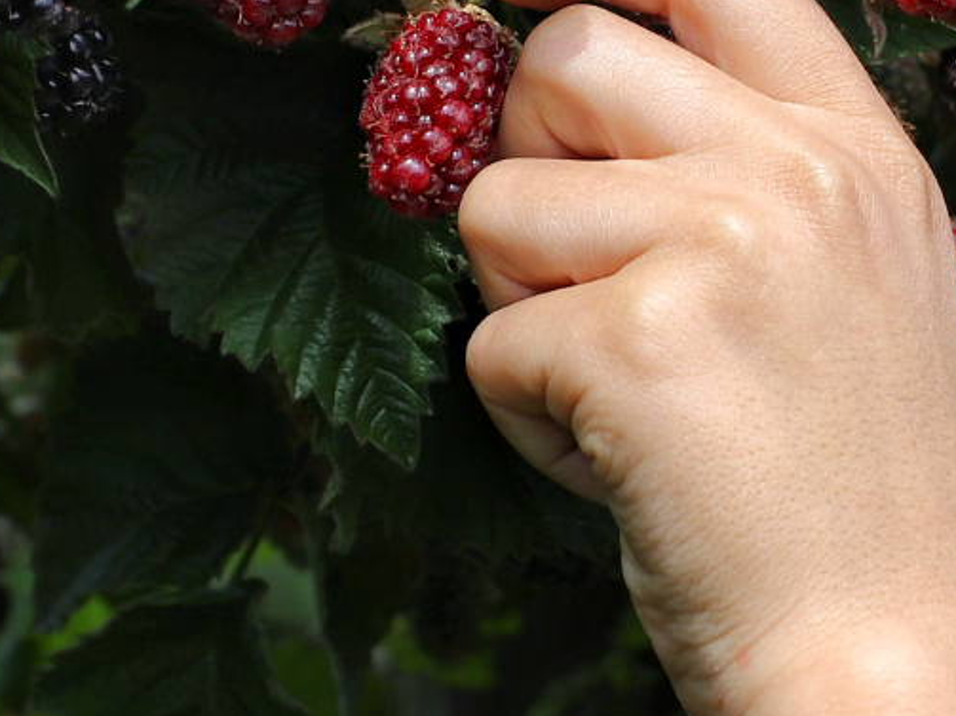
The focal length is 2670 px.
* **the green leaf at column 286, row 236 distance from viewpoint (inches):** 17
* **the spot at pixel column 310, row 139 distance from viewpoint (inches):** 18
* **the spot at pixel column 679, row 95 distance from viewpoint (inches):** 15
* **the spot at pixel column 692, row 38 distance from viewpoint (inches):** 16
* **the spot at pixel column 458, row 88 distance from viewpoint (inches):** 15
